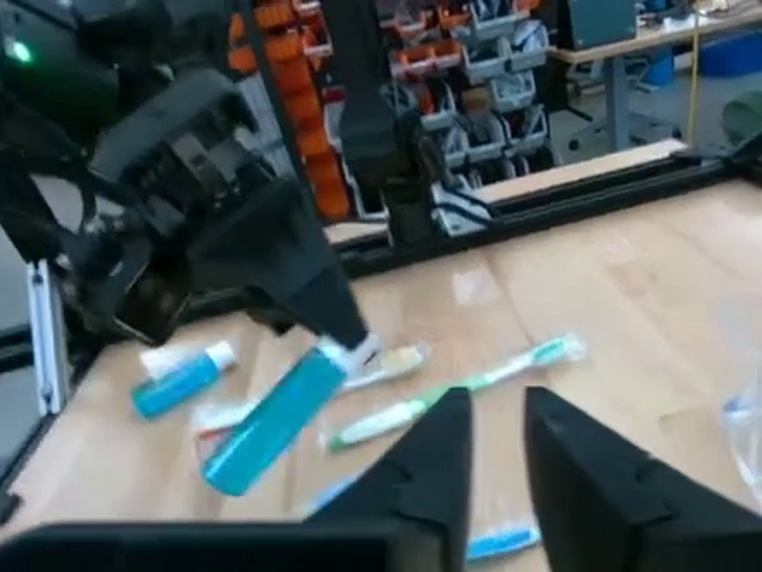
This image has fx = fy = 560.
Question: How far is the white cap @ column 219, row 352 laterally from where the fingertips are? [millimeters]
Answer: Left: 211 millimeters

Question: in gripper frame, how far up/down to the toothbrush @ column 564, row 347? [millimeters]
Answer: Down: 115 millimeters

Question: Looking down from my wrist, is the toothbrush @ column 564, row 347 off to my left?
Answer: No

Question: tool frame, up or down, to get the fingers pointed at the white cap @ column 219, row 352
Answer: Down

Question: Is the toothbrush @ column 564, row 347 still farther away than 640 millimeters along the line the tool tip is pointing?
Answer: No

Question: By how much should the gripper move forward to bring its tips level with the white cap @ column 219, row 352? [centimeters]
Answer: About 35.8 centimeters

